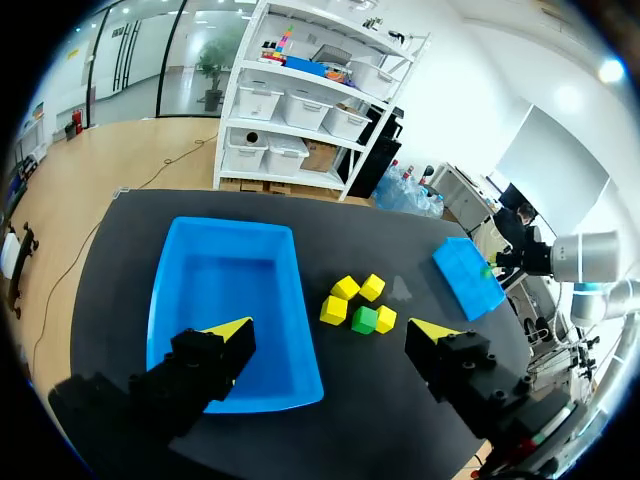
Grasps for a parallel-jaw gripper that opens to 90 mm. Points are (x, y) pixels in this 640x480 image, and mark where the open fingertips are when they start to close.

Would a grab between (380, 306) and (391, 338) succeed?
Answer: Yes

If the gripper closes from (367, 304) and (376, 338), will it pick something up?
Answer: Yes

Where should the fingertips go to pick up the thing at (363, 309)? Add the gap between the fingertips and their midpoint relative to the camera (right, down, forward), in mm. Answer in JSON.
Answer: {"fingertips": [[367, 306], [374, 339]], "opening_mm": 60, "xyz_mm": [67, 126, 320]}

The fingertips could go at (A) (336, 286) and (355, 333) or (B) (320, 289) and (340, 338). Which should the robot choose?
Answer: B

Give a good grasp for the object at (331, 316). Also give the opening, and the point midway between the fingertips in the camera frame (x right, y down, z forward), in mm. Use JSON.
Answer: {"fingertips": [[314, 308], [346, 317]], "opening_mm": 52, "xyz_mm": [1, 103, 305]}

